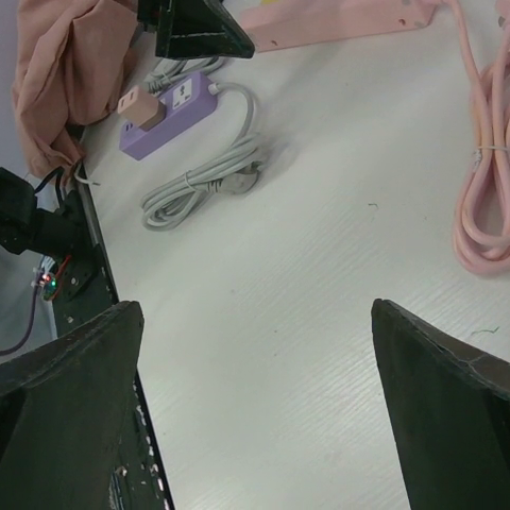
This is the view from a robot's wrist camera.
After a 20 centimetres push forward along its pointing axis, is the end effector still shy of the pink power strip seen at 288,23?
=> yes
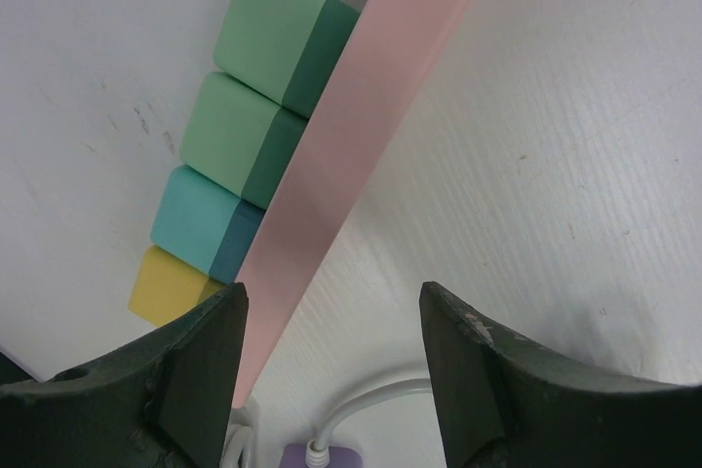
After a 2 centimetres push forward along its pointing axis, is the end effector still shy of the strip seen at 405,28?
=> yes
